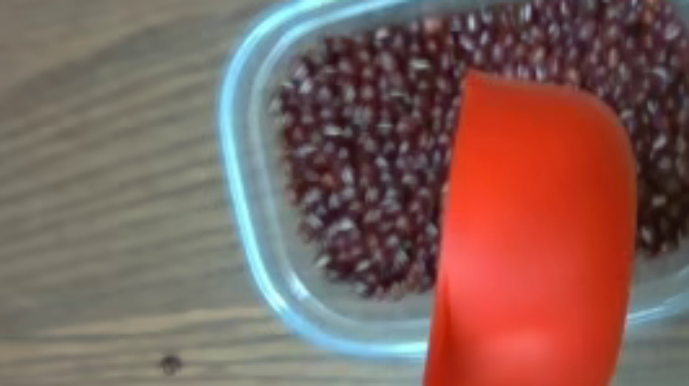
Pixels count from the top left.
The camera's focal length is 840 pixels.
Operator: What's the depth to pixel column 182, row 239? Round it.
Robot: 36 cm
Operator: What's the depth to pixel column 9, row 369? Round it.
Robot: 40 cm
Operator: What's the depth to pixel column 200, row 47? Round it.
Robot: 35 cm
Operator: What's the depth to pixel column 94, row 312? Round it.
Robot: 38 cm
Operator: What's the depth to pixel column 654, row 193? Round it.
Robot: 26 cm
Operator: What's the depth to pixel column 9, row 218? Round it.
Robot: 39 cm
